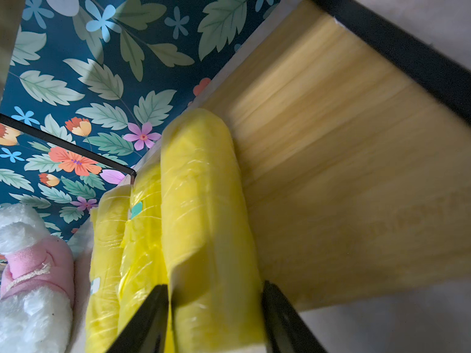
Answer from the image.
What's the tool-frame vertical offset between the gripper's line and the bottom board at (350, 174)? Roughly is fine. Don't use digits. up: forty-three millimetres
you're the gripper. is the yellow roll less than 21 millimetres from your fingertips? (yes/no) no
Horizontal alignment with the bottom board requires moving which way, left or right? right
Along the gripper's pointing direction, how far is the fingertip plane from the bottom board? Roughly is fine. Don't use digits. thirty-four millimetres
